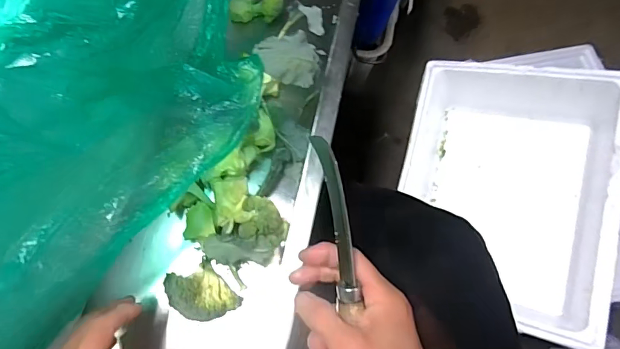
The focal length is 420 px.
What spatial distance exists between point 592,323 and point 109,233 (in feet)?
2.911

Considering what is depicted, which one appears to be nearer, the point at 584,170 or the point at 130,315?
the point at 130,315

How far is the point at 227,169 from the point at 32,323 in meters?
0.222

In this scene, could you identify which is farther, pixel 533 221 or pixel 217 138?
pixel 533 221

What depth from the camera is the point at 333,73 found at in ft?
1.608

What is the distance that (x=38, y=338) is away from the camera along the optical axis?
33.7 centimetres

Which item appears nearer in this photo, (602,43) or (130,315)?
(130,315)

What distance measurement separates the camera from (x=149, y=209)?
1.104ft

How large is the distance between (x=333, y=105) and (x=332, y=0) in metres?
0.171

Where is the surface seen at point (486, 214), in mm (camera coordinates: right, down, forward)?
(473, 104, 1210)

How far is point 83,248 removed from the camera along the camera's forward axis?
30.4cm

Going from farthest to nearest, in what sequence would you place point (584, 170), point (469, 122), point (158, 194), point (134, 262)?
1. point (469, 122)
2. point (584, 170)
3. point (134, 262)
4. point (158, 194)

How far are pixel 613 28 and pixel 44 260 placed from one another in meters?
1.844

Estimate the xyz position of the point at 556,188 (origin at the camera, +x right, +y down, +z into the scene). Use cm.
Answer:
(62.7, 3.2, 115.8)

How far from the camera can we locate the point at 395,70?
1.536 meters

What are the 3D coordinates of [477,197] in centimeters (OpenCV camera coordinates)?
(45.5, 6.0, 122.2)

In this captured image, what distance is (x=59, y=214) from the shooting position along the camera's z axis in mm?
274

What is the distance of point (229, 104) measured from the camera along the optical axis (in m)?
0.378

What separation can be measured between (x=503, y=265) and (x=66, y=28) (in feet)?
3.927

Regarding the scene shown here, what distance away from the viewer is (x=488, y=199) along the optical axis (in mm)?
1217

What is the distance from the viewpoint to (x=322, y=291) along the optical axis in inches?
14.19

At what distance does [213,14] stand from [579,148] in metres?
1.077

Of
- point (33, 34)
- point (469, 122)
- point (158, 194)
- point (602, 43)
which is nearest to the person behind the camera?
point (33, 34)
